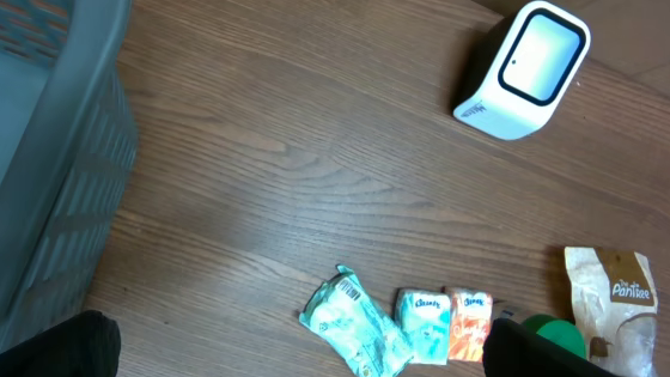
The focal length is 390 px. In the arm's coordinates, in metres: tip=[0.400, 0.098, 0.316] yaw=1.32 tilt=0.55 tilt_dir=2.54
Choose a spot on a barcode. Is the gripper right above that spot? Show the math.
Barcode: at (346, 285)
Where the gripper would land: (233, 246)
Gap right in the picture ≈ 0.116 m
Gap up in the picture ≈ -0.039 m
Picture right, in the arm's axes = (cos(yaw), sin(yaw)) = (cos(1.32), sin(1.32)) = (0.248, 0.969)
Picture up, in the arm's axes = (-sin(yaw), cos(yaw)) = (-0.969, 0.248)
Move = gap right × picture right + gap up × picture up = 0.116 × (0.248, 0.969) + (-0.039) × (-0.969, 0.248) = (0.067, 0.103) m
Target = tip + move = (0.400, 0.098) + (0.067, 0.103) = (0.467, 0.201) m
Distance to move = √(0.067² + 0.103²) = 0.123 m
Lined up (within 0.02 m)? 0.123 ≥ 0.02, so no
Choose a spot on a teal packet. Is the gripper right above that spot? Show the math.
Teal packet: at (342, 315)
Where the gripper would land: (233, 246)
Gap right in the picture ≈ 0.113 m
Gap up in the picture ≈ -0.070 m
Picture right, in the arm's axes = (cos(yaw), sin(yaw)) = (cos(1.32), sin(1.32)) = (0.248, 0.969)
Picture up, in the arm's axes = (-sin(yaw), cos(yaw)) = (-0.969, 0.248)
Move = gap right × picture right + gap up × picture up = 0.113 × (0.248, 0.969) + (-0.070) × (-0.969, 0.248) = (0.096, 0.092) m
Target = tip + move = (0.400, 0.098) + (0.096, 0.092) = (0.496, 0.190) m
Distance to move = √(0.096² + 0.092²) = 0.133 m
Lined up (within 0.02 m)? 0.133 ≥ 0.02, so no
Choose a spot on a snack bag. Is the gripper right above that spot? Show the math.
Snack bag: at (470, 303)
Where the gripper would land: (233, 246)
Gap right in the picture ≈ 0.259 m
Gap up in the picture ≈ -0.062 m
Picture right, in the arm's axes = (cos(yaw), sin(yaw)) = (cos(1.32), sin(1.32)) = (0.248, 0.969)
Picture up, in the arm's axes = (-sin(yaw), cos(yaw)) = (-0.969, 0.248)
Move = gap right × picture right + gap up × picture up = 0.259 × (0.248, 0.969) + (-0.062) × (-0.969, 0.248) = (0.124, 0.236) m
Target = tip + move = (0.400, 0.098) + (0.124, 0.236) = (0.524, 0.334) m
Distance to move = √(0.124² + 0.236²) = 0.267 m
Lined up (within 0.02 m)? 0.267 ≥ 0.02, so no
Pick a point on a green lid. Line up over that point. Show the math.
Green lid: at (553, 328)
Where the gripper would land: (233, 246)
Gap right in the picture ≈ 0.312 m
Gap up in the picture ≈ -0.077 m
Picture right, in the arm's axes = (cos(yaw), sin(yaw)) = (cos(1.32), sin(1.32)) = (0.248, 0.969)
Picture up, in the arm's axes = (-sin(yaw), cos(yaw)) = (-0.969, 0.248)
Move = gap right × picture right + gap up × picture up = 0.312 × (0.248, 0.969) + (-0.077) × (-0.969, 0.248) = (0.152, 0.283) m
Target = tip + move = (0.400, 0.098) + (0.152, 0.283) = (0.552, 0.381) m
Distance to move = √(0.152² + 0.283²) = 0.321 m
Already lined up (within 0.02 m)? 0.321 ≥ 0.02, so no
